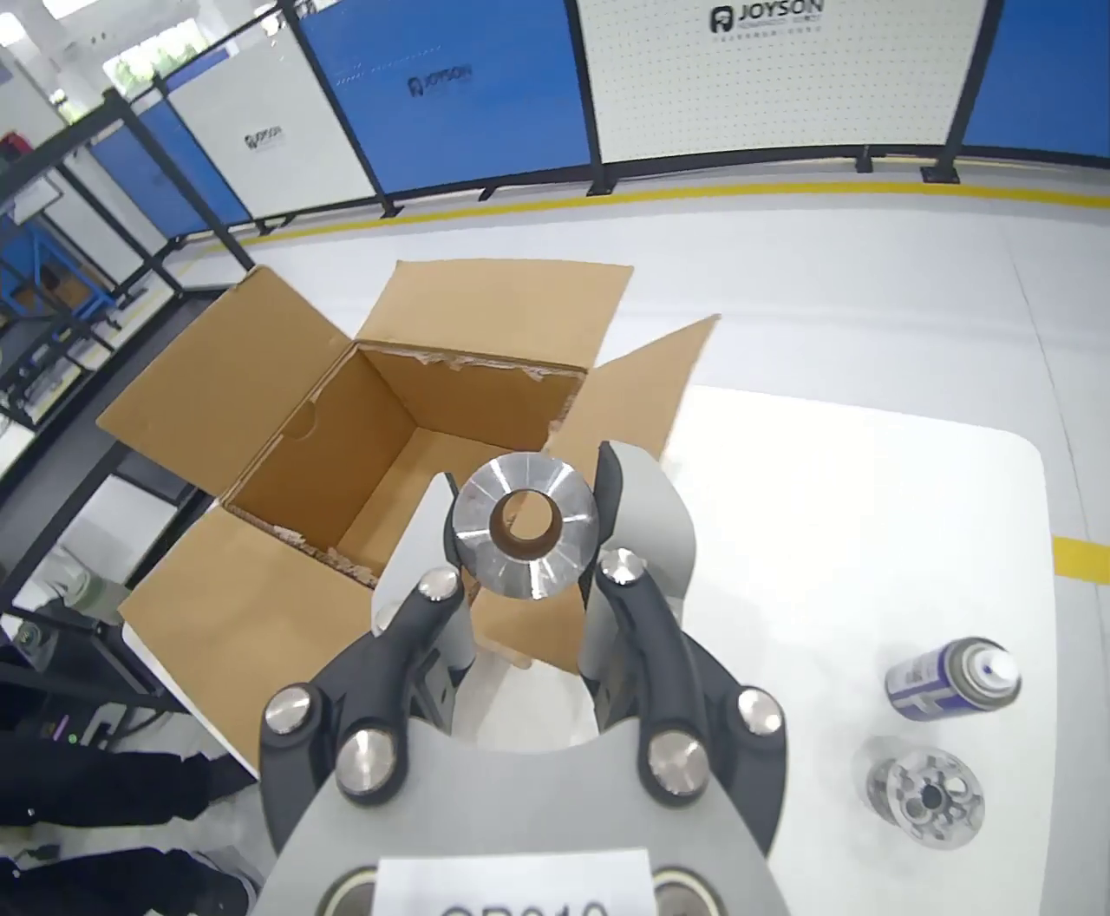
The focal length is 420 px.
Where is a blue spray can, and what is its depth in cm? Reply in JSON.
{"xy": [948, 676], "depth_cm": 24.4}
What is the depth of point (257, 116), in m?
2.44
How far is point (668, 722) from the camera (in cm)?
6.1
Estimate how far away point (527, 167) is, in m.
2.29
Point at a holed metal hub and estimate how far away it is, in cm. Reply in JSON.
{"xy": [930, 783], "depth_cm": 24.2}
